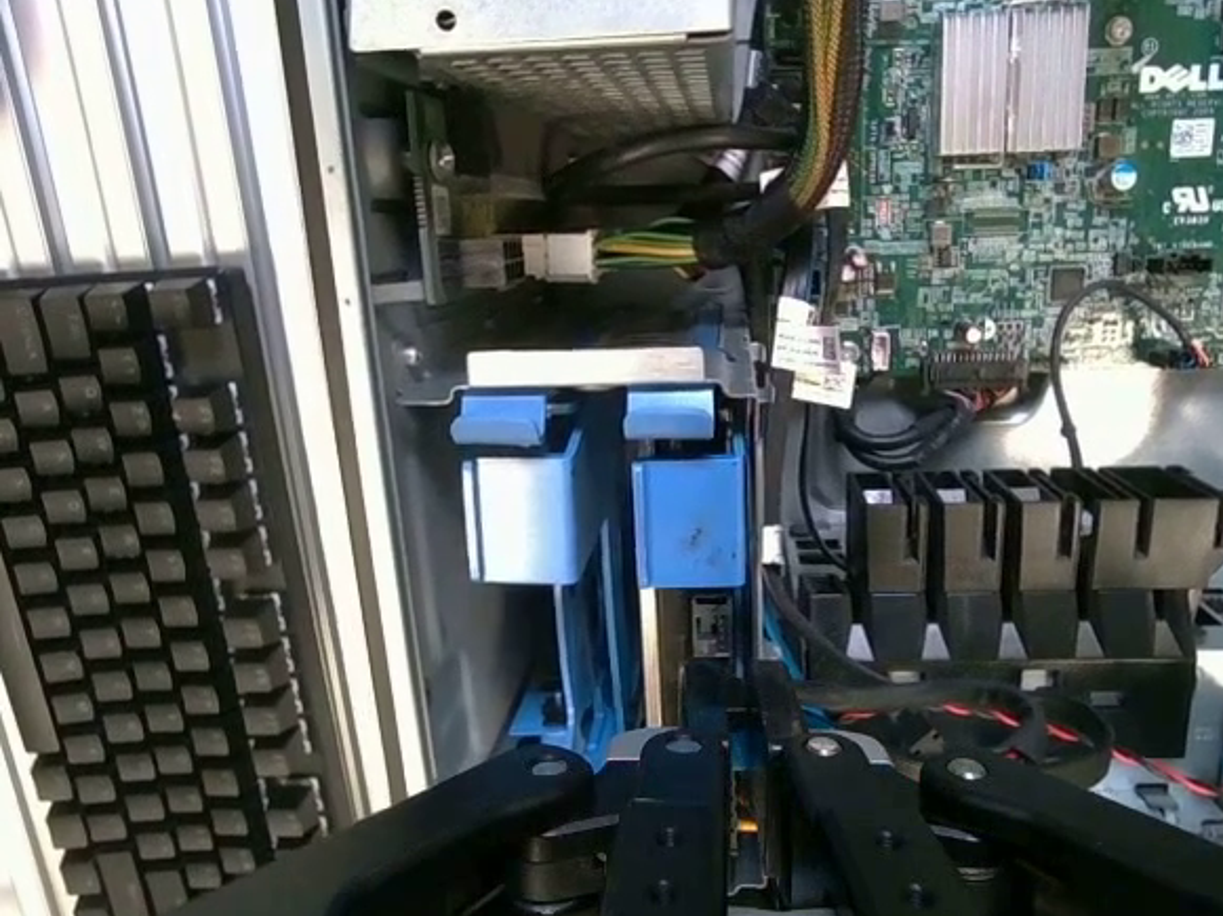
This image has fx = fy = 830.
Suppose the right side of the image were blacked out. Would the part of the green motherboard near (1148, 57) be hidden?
Yes
Which way, left or right, should the green motherboard near (1148, 57) be pushed, as seen from the camera, to bring it to the middle of the picture?
Left
Does moving the small silver heatsink near (1013, 62) to the image centre require increasing its x-coordinate?
No
